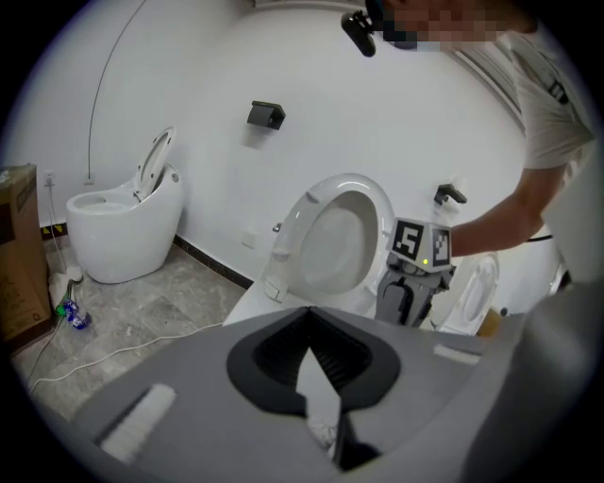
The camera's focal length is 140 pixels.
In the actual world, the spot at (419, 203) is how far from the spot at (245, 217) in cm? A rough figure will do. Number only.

99

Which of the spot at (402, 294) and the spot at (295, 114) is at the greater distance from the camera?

spot at (295, 114)

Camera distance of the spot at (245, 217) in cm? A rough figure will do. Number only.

80

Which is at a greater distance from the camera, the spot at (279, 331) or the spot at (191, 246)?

spot at (191, 246)

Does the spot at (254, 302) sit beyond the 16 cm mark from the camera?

Yes

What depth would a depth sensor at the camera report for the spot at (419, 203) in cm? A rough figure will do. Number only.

64

